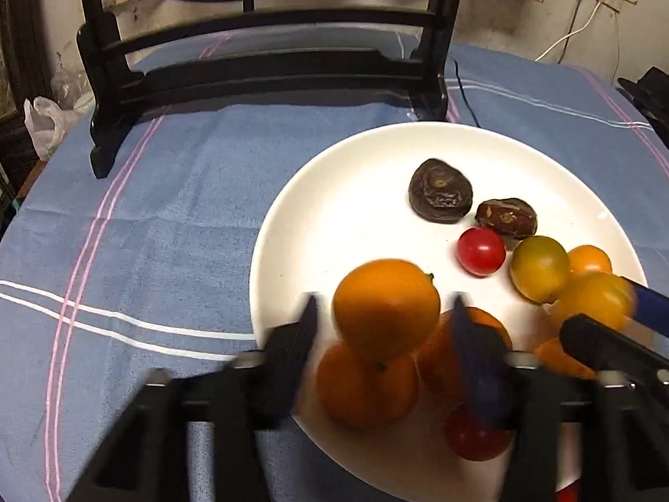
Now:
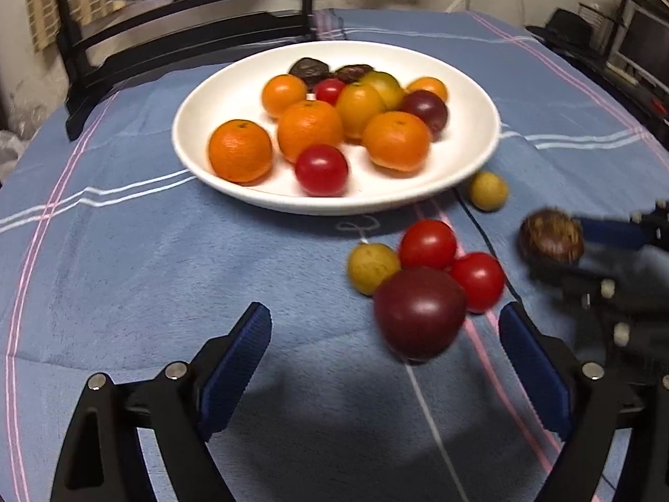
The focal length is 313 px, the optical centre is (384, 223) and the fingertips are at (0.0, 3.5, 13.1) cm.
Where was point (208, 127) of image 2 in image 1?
[297, 268]
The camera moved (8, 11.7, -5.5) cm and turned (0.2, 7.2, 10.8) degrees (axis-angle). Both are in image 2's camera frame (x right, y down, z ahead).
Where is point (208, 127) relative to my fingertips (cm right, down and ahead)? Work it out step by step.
Same point in image 1: (297, 268)
Lens distortion: too large to triangulate
Estimated depth ≈ 21.7 cm
Right of the camera ≈ -14.2 cm
Down from the camera ≈ -7.8 cm
From the fingertips = (right, down, depth) - fingertips = (-14.2, -7.8, 21.7) - (0.0, 3.5, 13.1) = (-14.2, -11.3, 8.6) cm
Between the fingers? no
